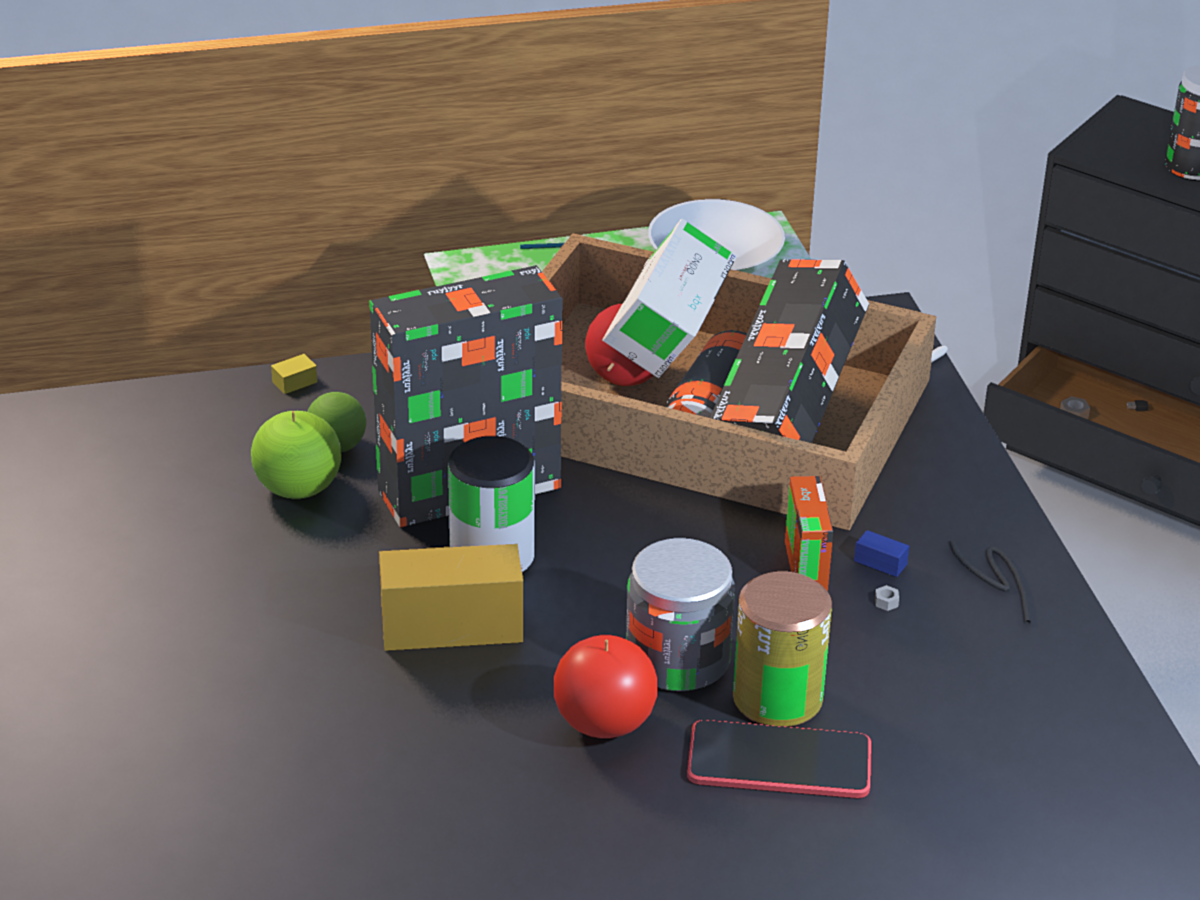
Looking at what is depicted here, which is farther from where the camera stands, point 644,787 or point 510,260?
point 510,260

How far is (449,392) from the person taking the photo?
2131 mm

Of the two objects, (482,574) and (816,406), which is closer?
(482,574)

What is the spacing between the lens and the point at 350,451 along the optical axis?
228.8 cm

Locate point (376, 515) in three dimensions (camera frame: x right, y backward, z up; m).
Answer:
(-0.202, -2.210, -0.059)

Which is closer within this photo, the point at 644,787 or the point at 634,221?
the point at 644,787

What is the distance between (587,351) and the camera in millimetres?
2354

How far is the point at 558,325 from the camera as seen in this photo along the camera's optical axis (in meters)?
2.138

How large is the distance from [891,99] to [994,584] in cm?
278.0

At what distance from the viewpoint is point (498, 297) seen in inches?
83.50

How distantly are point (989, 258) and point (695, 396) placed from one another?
218.2 centimetres

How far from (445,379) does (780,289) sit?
13.78 inches

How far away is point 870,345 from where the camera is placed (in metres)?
2.385

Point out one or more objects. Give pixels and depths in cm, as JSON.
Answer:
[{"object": "block", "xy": [451, 596], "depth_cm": 203.3}, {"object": "box", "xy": [809, 529], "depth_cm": 208.4}]

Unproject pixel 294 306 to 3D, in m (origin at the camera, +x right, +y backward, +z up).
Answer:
(-0.348, -2.785, 0.164)

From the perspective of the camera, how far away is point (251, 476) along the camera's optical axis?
7.395 feet

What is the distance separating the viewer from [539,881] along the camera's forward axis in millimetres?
1850

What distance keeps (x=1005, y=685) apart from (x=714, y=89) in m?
0.951
